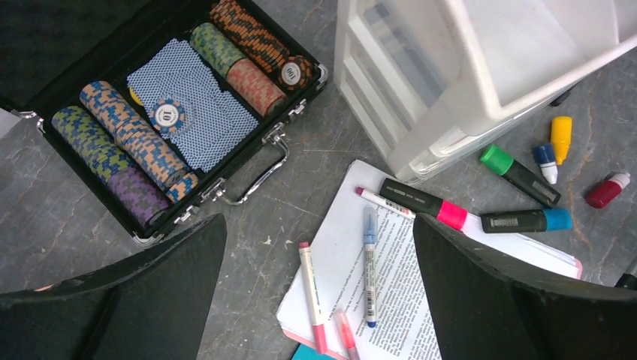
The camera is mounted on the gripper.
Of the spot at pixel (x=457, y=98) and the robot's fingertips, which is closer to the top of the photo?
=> the spot at pixel (x=457, y=98)
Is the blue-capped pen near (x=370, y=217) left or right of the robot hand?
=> right
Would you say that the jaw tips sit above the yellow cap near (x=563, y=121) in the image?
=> no
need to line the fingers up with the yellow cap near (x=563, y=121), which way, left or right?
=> right
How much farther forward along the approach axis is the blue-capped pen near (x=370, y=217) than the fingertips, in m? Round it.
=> 0.13
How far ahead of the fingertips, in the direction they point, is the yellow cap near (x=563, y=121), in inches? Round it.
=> 9
